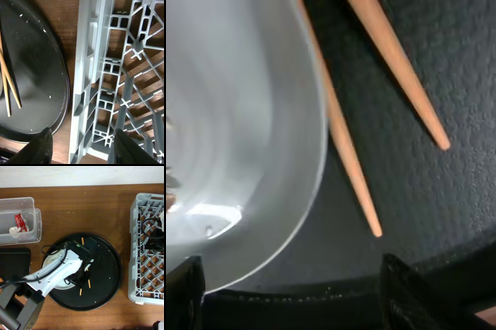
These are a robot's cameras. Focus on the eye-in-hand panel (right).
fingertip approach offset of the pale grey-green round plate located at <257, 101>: 4.3 cm
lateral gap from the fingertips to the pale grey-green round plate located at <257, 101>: 1.3 cm to the left
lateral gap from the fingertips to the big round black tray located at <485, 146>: 8.3 cm to the right
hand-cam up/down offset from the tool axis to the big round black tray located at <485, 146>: 2.4 cm up
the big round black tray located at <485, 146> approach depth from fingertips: 4.7 cm
